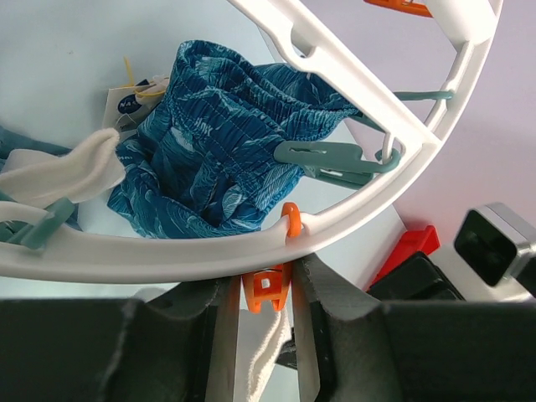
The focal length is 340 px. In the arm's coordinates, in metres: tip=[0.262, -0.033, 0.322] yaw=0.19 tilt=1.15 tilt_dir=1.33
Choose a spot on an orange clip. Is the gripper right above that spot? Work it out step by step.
Orange clip: pixel (268, 289)
Spot straight below the gripper: (267, 243)
Offset right in the picture: about -0.018 m
Offset up in the picture: about -0.016 m
Picture right, in the arm's axes = (cos(yaw), sin(yaw)) = (cos(0.19), sin(0.19)) = (0.982, 0.189)
Picture up, in the arm's axes = (-sin(yaw), cos(yaw)) = (-0.189, 0.982)
Move = offset right * picture right + offset up * picture up = -0.018 * (0.982, 0.189) + (-0.016) * (-0.189, 0.982) = (-0.015, -0.019) m
Target = tip + move = (0.262, -0.033) + (-0.015, -0.019) = (0.247, -0.052) m
Length of the move = sqrt((-0.015)^2 + (-0.019)^2) = 0.024 m
Lined up (within 0.02 m)? 0.024 >= 0.02, so no
